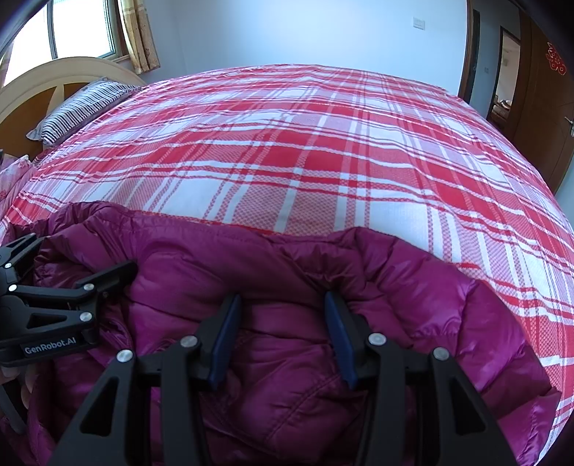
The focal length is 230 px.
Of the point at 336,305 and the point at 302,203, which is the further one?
the point at 302,203

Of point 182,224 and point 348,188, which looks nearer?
point 182,224

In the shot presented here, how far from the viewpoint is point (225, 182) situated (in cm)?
17.7

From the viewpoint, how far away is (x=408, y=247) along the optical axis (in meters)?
0.108

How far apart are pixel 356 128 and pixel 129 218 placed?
25.9 cm

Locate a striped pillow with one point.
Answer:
[82, 107]

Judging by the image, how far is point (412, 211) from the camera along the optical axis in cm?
14.9

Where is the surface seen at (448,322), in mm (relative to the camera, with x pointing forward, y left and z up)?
(81, -78, -42)

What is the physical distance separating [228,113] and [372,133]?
214 millimetres

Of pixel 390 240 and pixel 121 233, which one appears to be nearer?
pixel 390 240

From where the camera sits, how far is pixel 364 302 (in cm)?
10.4

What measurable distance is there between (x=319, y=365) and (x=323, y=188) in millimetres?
123

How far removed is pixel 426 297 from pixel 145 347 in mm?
148

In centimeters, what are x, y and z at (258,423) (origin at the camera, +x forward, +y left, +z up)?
(7.1, 1.2, -8.3)

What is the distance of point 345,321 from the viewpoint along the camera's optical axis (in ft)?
0.284

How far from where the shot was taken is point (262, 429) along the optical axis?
69 mm

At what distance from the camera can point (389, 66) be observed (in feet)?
4.182

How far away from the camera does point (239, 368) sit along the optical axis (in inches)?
3.62
